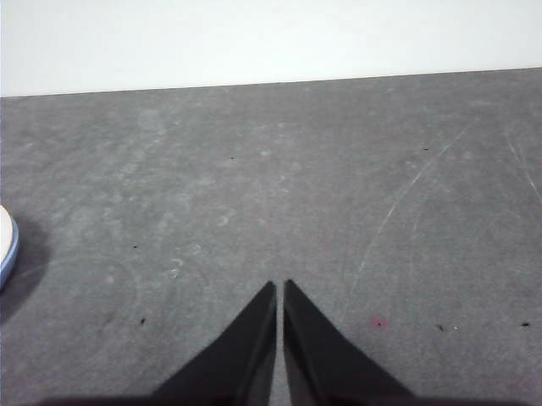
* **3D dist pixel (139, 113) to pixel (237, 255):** 15.3 inches
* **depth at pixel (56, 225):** 14.1 inches
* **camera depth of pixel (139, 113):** 23.6 inches
